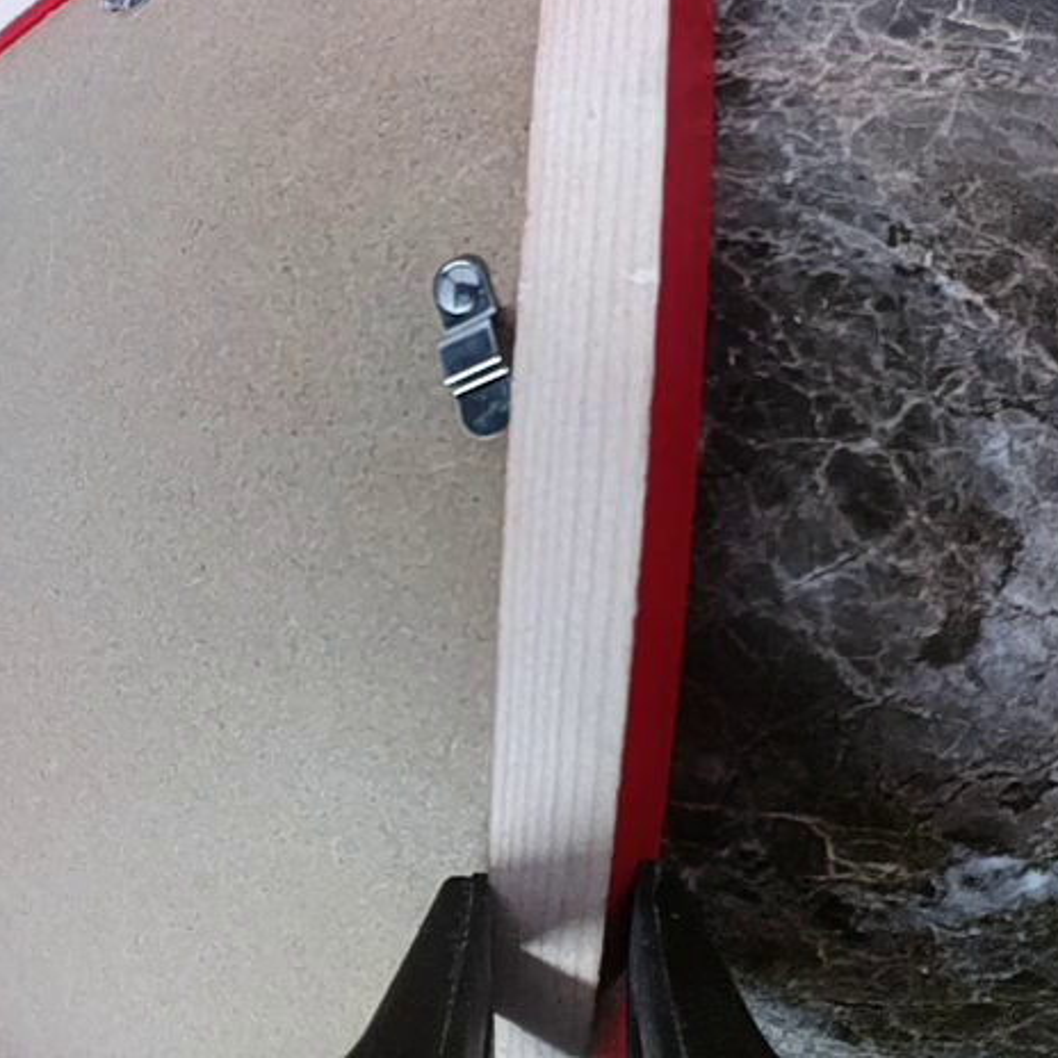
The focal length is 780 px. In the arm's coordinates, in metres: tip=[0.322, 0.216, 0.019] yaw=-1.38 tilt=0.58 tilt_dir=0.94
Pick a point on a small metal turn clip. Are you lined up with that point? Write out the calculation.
Small metal turn clip: pixel (466, 347)
Going straight down, the gripper lands at: (561, 908)
Error right in the image ≈ -0.013 m
Error up in the image ≈ 0.073 m
Image right, in the arm's axes = (cos(yaw), sin(yaw)) = (cos(-1.38), sin(-1.38)) = (0.190, -0.982)
Image up, in the arm's axes = (-sin(yaw), cos(yaw)) = (0.982, 0.190)
Move = error right × image right + error up × image up = -0.013 × (0.190, -0.982) + 0.073 × (0.982, 0.190) = (0.069, 0.027) m
Goal = tip + move = (0.322, 0.216) + (0.069, 0.027) = (0.391, 0.243) m
Length of the move = √(0.069² + 0.027²) = 0.074 m
Lined up (within 0.02 m)? 0.074 ≥ 0.02, so no
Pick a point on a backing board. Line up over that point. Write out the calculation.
Backing board: pixel (192, 534)
Going straight down, the gripper lands at: (561, 908)
Error right in the image ≈ -0.072 m
Error up in the image ≈ 0.048 m
Image right, in the arm's axes = (cos(yaw), sin(yaw)) = (cos(-1.38), sin(-1.38)) = (0.190, -0.982)
Image up, in the arm's axes = (-sin(yaw), cos(yaw)) = (0.982, 0.190)
Move = error right × image right + error up × image up = -0.072 × (0.190, -0.982) + 0.048 × (0.982, 0.190) = (0.033, 0.080) m
Goal = tip + move = (0.322, 0.216) + (0.033, 0.080) = (0.355, 0.296) m
Length of the move = √(0.033² + 0.080²) = 0.087 m
Lined up already (within 0.02 m)? 0.087 ≥ 0.02, so no
